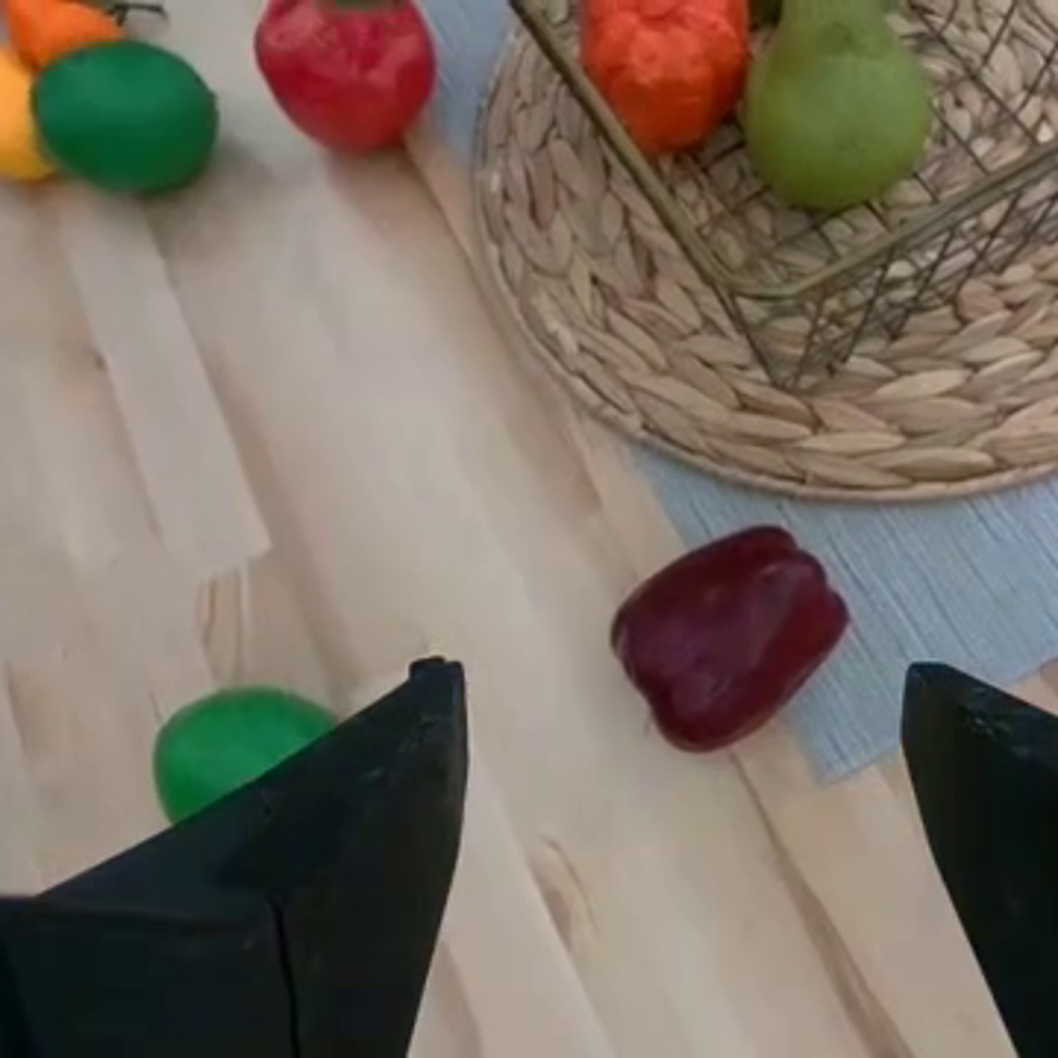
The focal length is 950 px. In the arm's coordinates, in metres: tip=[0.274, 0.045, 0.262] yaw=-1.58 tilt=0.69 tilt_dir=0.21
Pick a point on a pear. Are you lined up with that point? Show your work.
Pear: at (836, 107)
Spot straight below the gripper: (757, 804)
Error right in the picture ≈ 0.043 m
Error up in the picture ≈ 0.257 m
Picture right, in the arm's axes = (cos(yaw), sin(yaw)) = (cos(-1.58), sin(-1.58)) = (-0.009, -1.000)
Picture up, in the arm's axes = (-sin(yaw), cos(yaw)) = (1.000, -0.009)
Move = error right × picture right + error up × picture up = 0.043 × (-0.009, -1.000) + 0.257 × (1.000, -0.009) = (0.257, -0.045) m
New position = tip + move = (0.274, 0.045) + (0.257, -0.045) = (0.531, 0.000) m
Length of the move = √(0.257² + (-0.045)²) = 0.261 m
Lined up (within 0.02 m)? 0.261 ≥ 0.02, so no
